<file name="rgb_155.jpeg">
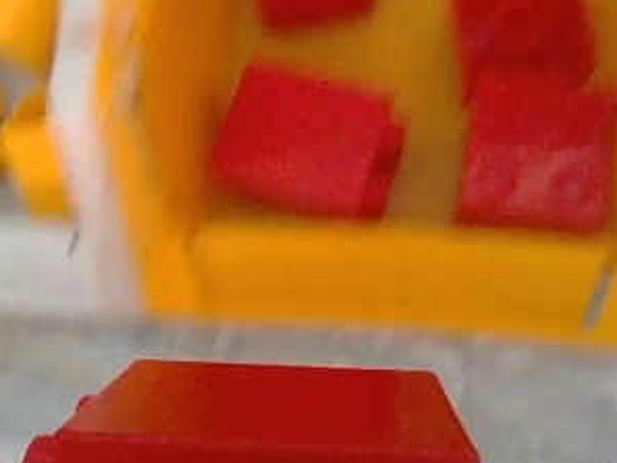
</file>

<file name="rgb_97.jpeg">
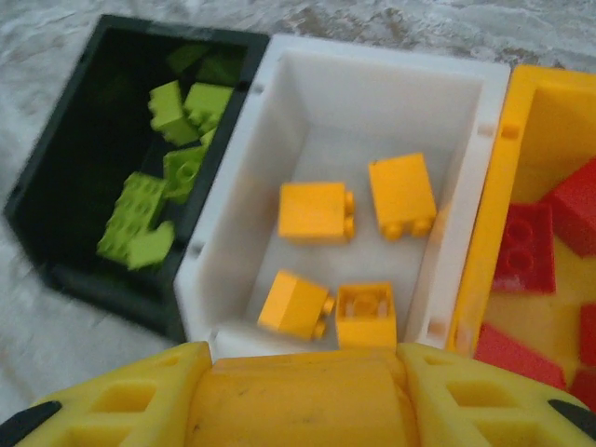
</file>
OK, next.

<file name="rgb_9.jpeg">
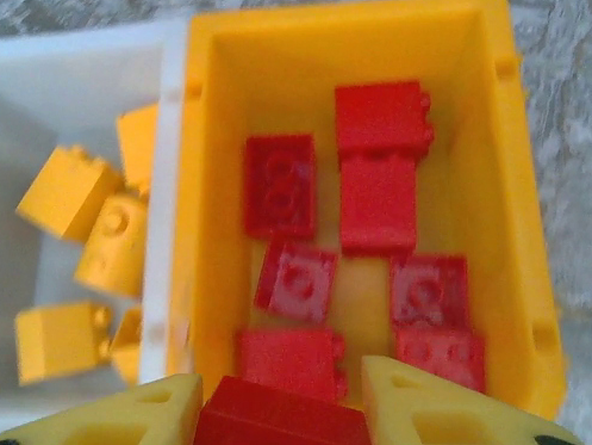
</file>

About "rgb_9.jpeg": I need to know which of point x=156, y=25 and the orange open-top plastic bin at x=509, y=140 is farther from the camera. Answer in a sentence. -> Comparing point x=156, y=25 with the orange open-top plastic bin at x=509, y=140, the object at greater depth is point x=156, y=25.
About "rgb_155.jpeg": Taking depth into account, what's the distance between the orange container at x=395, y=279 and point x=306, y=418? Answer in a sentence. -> A straight line from the orange container at x=395, y=279 to point x=306, y=418 would be 12.1 cm long.
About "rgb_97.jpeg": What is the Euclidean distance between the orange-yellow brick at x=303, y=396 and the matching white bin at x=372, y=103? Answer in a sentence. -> The straight-line distance between the orange-yellow brick at x=303, y=396 and the matching white bin at x=372, y=103 is 18.0 cm.
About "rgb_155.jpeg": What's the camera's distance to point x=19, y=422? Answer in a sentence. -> Point x=19, y=422 sits 23.2 cm from the camera.
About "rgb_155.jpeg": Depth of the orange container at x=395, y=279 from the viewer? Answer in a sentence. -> The depth of the orange container at x=395, y=279 is 18.7 cm.
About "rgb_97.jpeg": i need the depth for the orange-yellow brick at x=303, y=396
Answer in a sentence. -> The scene depth at the orange-yellow brick at x=303, y=396 is 6.9 cm.
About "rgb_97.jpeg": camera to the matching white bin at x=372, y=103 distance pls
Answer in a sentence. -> The matching white bin at x=372, y=103 is at a depth of 21.1 cm.
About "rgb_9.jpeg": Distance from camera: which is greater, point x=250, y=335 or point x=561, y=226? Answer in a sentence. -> Comparing point x=250, y=335 with point x=561, y=226, the object at greater depth is point x=561, y=226.
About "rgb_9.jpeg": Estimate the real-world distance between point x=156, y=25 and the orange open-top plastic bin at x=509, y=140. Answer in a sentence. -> A string stretched from point x=156, y=25 to the orange open-top plastic bin at x=509, y=140 would measure 14.1 cm.
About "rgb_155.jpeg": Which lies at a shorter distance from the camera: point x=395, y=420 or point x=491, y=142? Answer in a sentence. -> Of point x=395, y=420 and point x=491, y=142, the shallower in depth is point x=395, y=420.
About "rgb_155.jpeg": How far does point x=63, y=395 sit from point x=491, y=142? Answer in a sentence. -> Point x=491, y=142 and point x=63, y=395 sit about 13.9 cm from each other.
